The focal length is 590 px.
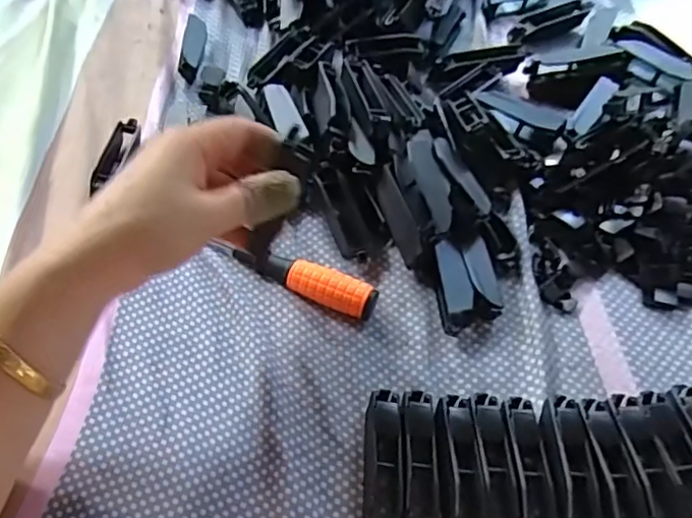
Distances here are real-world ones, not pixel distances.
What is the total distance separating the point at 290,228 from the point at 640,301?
225 mm

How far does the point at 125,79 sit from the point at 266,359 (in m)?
0.290

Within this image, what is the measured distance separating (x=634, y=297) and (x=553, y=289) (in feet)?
0.178

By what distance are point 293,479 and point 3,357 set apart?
154 mm

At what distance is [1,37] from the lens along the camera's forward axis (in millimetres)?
508

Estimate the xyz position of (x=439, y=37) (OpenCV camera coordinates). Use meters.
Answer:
(0.073, -0.181, 0.527)

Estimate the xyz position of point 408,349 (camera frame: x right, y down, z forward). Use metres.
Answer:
(0.036, 0.055, 0.356)

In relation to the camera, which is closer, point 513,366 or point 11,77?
point 513,366

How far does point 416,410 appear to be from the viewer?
1.040ft

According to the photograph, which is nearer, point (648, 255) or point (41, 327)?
point (41, 327)

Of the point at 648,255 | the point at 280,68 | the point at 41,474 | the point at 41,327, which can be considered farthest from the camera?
the point at 280,68

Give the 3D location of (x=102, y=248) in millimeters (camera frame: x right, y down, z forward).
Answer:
(-104, -5, 241)

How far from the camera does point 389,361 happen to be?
35.1cm

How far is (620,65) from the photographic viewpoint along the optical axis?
1.754ft

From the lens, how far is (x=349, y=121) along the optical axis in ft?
1.351

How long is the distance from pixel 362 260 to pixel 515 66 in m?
0.234

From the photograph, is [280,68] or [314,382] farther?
[280,68]

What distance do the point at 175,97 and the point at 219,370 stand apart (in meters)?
0.251

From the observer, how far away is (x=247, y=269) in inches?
14.91

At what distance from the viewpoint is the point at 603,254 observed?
41.0 cm

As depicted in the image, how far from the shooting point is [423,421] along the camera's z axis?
0.313 meters

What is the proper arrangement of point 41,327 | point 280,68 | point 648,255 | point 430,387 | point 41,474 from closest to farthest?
1. point 41,327
2. point 41,474
3. point 430,387
4. point 648,255
5. point 280,68

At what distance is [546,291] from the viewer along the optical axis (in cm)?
38.7
